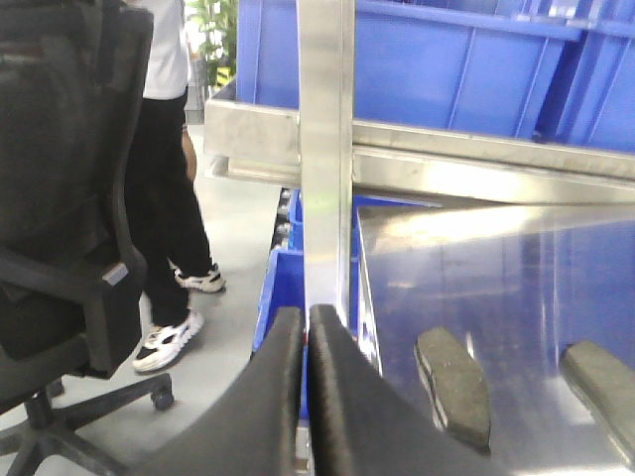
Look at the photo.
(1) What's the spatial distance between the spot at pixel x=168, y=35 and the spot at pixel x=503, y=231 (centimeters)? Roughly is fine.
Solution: Approximately 88 cm
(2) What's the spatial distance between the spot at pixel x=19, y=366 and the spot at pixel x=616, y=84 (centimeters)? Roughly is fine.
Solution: Approximately 96 cm
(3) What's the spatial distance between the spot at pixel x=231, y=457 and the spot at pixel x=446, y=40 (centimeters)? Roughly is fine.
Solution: Approximately 68 cm
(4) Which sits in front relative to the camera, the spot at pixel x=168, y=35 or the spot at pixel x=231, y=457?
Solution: The spot at pixel x=231, y=457
